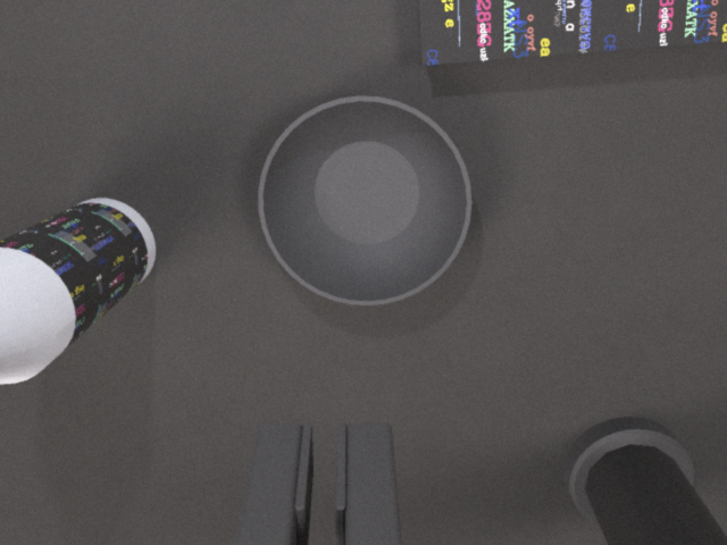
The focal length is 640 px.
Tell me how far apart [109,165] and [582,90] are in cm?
31.4

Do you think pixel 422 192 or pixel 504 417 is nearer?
pixel 422 192

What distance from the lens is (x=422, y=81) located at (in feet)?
1.322

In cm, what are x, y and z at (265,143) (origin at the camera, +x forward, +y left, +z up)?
(42.1, 6.5, 8.5)

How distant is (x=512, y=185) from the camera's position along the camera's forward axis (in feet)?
1.383

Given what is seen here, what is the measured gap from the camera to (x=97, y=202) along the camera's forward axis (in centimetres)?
42.6

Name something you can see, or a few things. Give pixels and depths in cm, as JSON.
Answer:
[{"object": "bowl", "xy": [365, 200], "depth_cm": 42.6}, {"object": "bottle", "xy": [66, 279], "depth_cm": 33.4}]

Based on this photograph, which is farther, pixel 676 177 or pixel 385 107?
pixel 676 177

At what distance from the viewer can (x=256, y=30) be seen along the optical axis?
39.8 centimetres

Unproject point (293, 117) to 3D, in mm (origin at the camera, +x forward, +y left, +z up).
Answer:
(414, 45, 101)

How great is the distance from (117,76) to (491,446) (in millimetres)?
374

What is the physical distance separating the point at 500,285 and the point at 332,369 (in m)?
0.137

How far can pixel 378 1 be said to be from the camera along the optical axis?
0.389 meters

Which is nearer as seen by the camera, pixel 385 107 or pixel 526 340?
pixel 385 107

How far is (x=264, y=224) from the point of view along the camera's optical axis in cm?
39.6

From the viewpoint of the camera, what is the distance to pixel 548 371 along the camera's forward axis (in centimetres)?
46.4

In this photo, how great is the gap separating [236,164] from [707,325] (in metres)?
0.345

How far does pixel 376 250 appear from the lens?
433 mm
